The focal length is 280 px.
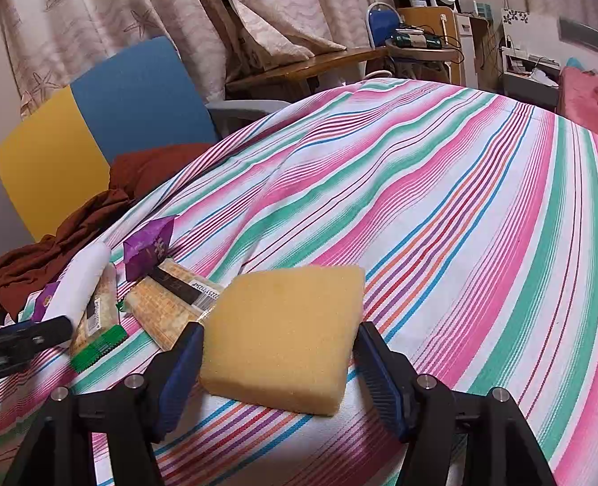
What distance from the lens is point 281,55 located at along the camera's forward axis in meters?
0.846

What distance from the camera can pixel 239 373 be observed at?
0.092 meters

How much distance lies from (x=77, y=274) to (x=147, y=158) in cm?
41.7

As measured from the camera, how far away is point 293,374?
8.3cm

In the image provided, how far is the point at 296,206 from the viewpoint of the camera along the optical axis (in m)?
0.215

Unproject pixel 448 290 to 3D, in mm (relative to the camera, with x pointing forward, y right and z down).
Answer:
(125, 78, 24)

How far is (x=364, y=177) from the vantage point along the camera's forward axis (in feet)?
0.730

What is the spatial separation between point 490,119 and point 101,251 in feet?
1.482

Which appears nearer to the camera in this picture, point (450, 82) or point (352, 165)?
point (352, 165)

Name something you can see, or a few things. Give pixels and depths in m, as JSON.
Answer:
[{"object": "striped sheet", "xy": [437, 209], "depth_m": 0.171}, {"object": "cluttered desk", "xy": [325, 62], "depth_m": 0.741}, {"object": "yellow sponge", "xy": [285, 334], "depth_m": 0.095}]

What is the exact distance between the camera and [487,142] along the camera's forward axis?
0.221m

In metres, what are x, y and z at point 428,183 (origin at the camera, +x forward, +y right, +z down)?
(0.196, 0.102, -0.047)

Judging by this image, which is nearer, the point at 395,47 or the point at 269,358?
the point at 269,358

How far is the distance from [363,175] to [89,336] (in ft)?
0.827

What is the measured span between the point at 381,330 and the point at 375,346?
0.100 ft

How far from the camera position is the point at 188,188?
0.300m

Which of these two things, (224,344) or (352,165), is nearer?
(224,344)

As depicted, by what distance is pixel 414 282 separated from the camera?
13.5cm
